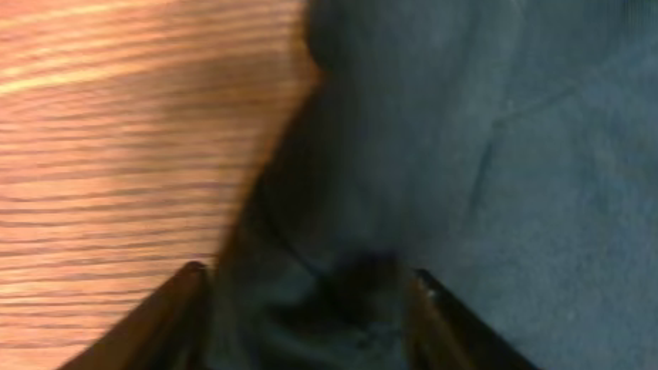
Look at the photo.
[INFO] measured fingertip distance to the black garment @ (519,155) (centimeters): 7.6
